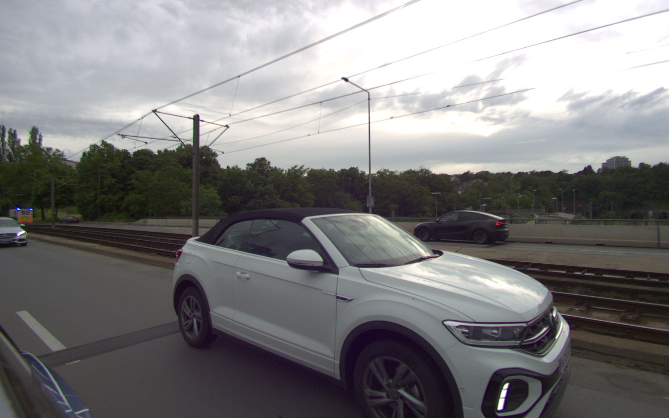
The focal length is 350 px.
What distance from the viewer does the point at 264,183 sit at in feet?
201

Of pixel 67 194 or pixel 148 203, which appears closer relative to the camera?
pixel 148 203

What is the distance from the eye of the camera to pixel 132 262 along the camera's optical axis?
1110cm

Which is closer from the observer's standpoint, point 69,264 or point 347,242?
point 347,242

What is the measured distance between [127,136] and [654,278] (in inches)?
718

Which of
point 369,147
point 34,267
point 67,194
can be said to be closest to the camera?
point 34,267

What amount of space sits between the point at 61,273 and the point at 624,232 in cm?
2113

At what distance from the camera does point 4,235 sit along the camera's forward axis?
17.7 m

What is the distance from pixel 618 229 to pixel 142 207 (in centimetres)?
6595

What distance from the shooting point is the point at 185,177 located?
212 feet

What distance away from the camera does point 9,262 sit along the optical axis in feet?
38.6

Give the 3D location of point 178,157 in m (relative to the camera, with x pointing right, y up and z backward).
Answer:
(-34.55, 11.12, -79.57)

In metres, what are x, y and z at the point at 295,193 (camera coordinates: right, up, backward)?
(-6.66, 2.76, -67.85)

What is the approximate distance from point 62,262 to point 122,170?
2544 inches

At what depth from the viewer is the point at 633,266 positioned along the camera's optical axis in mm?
9077

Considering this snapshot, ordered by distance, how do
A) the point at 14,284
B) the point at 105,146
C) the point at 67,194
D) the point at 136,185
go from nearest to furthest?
the point at 14,284
the point at 136,185
the point at 105,146
the point at 67,194

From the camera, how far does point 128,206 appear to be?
203 feet

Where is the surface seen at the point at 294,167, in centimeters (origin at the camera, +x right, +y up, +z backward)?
(-656, 749, -6623)

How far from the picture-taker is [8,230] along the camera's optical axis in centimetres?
1786

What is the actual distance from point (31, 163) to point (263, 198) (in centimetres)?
5696

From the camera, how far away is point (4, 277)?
8.71 metres

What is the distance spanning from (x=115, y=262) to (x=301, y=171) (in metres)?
58.2

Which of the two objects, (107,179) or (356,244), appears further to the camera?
(107,179)
